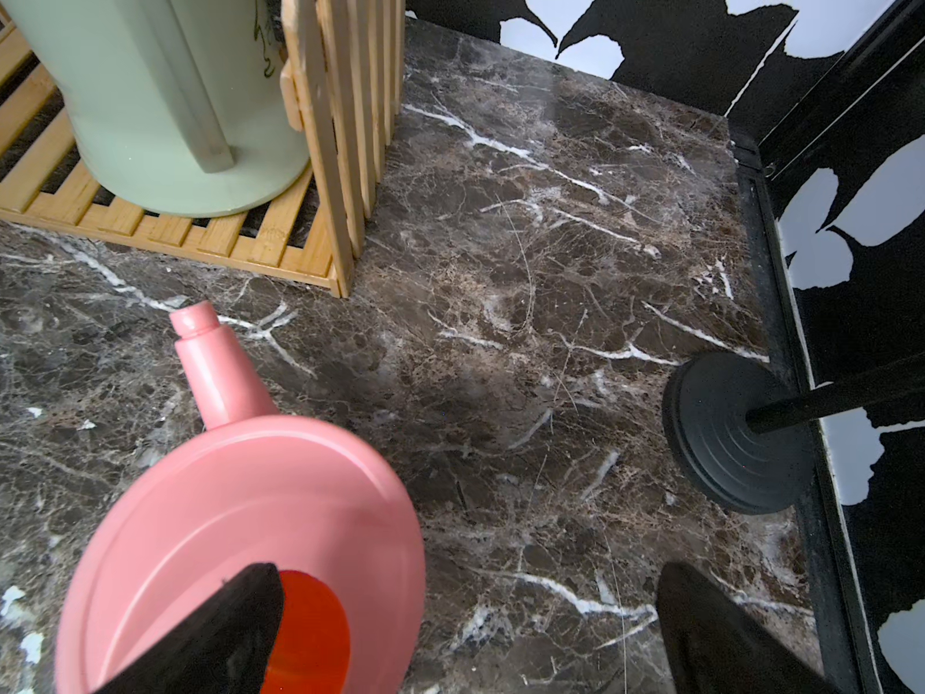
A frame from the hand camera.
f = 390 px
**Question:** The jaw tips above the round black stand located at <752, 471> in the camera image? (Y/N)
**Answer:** N

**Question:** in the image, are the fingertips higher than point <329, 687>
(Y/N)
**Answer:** Y

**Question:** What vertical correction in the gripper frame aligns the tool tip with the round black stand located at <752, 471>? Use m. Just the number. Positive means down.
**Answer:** 0.098

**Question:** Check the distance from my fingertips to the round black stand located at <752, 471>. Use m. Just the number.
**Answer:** 0.265

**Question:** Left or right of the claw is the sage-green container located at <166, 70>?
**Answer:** left

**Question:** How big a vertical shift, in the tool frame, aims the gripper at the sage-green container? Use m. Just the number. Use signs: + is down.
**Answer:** -0.118

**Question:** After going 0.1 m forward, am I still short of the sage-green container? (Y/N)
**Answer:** Y

